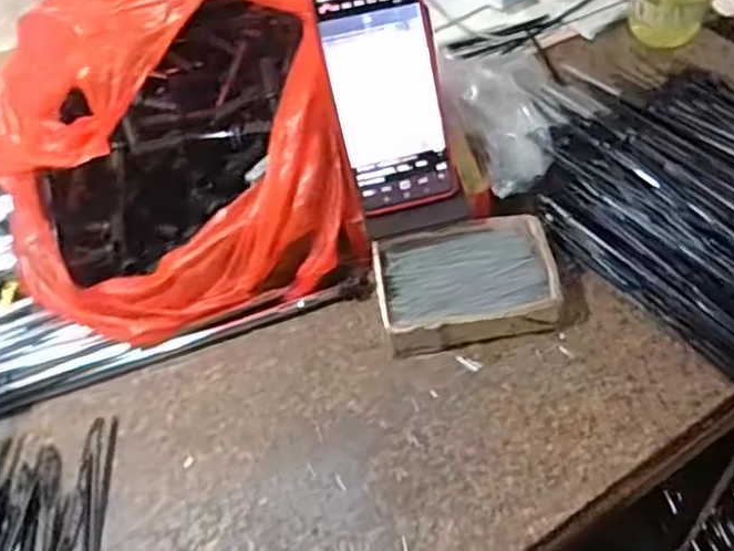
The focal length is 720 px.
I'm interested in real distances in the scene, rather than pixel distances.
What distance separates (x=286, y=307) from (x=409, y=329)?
10.7 cm

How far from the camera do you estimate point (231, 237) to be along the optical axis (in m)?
0.523

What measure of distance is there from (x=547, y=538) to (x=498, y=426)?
0.249ft

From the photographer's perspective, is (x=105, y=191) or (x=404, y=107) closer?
(x=404, y=107)

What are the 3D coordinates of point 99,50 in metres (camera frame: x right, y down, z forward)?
(-0.177, -0.151, 0.491)

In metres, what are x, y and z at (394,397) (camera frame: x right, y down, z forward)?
(0.021, 0.086, 0.524)

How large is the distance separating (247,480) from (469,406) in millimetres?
157

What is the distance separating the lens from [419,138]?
0.526m

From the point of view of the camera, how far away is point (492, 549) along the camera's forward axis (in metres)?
0.455

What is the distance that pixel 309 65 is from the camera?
53.0cm

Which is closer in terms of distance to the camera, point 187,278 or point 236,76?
point 187,278

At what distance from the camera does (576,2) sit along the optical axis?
2.438ft

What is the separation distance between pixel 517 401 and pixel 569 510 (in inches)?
3.11

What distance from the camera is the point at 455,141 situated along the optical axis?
59.1 cm

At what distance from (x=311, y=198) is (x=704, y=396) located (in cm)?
31.2

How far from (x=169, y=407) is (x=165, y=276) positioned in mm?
98

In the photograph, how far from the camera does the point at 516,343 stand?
1.743 ft

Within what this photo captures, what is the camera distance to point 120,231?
0.566 m

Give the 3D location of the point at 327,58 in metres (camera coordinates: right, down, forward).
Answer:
(-0.027, -0.151, 0.493)

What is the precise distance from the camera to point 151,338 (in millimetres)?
552

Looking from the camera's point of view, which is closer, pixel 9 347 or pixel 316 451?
pixel 316 451
